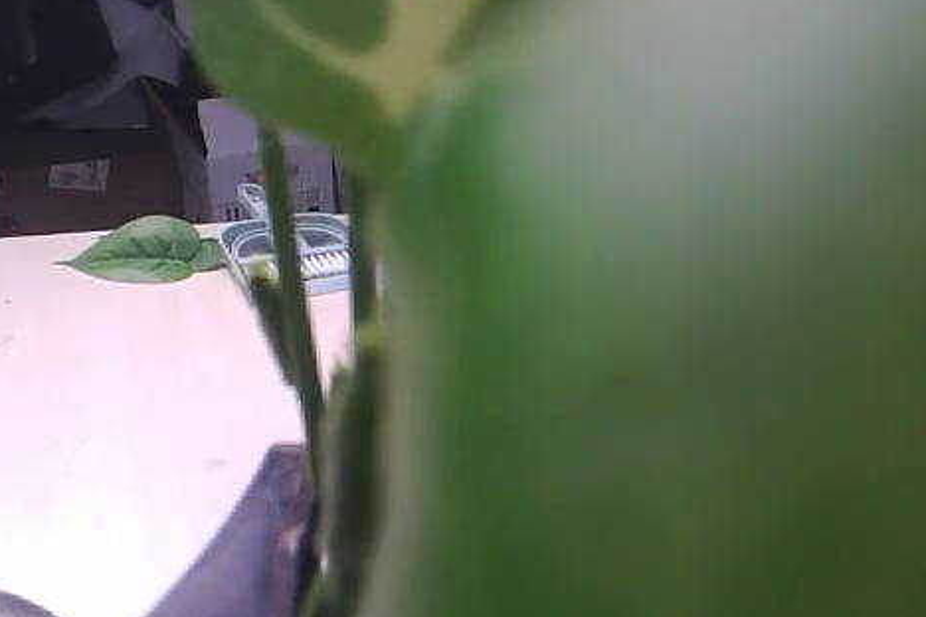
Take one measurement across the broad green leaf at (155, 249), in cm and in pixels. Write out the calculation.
Real span: about 8.8 cm
Endpoints: (88, 249), (202, 249)
Span in the image = 202 - 88 = 114 px
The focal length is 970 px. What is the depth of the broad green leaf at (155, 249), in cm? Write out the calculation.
Depth = focal length * real span / span in the image = 970 * 8.8 / 114 = 74.9 cm
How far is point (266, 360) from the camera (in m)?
0.564
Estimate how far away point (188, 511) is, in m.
0.427
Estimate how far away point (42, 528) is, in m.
0.421
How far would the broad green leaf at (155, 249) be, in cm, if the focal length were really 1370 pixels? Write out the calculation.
Depth = focal length * real span / span in the image = 1370 * 8.8 / 114 = 105.8 cm
